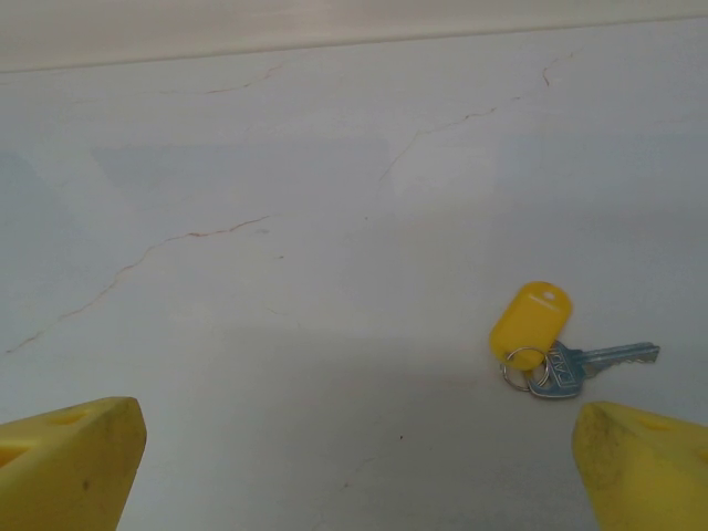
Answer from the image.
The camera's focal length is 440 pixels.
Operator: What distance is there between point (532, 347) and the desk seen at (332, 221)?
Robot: 12 cm.
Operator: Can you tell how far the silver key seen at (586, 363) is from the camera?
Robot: 17 cm.
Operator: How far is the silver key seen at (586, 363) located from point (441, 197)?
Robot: 11 cm.
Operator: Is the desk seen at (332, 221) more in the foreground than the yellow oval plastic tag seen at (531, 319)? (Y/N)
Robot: N.
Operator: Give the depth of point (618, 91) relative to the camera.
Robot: 28 cm.
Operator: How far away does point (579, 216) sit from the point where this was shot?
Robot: 21 cm.
